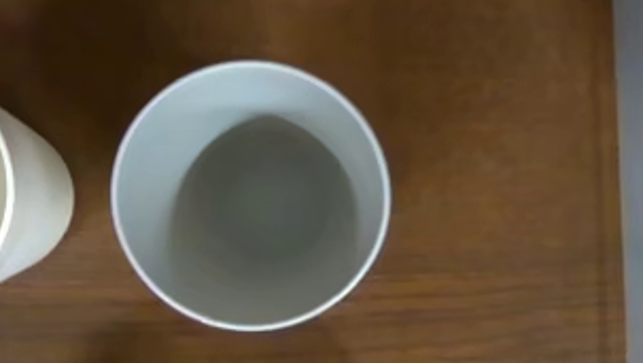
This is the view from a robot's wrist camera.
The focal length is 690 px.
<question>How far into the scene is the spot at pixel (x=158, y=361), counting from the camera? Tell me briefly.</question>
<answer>27.9 centimeters.</answer>
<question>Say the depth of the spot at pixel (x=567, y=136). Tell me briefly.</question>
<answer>Close to 28.5 centimeters.</answer>
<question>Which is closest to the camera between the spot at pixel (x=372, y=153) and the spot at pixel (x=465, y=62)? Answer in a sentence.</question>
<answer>The spot at pixel (x=372, y=153) is closer to the camera.</answer>
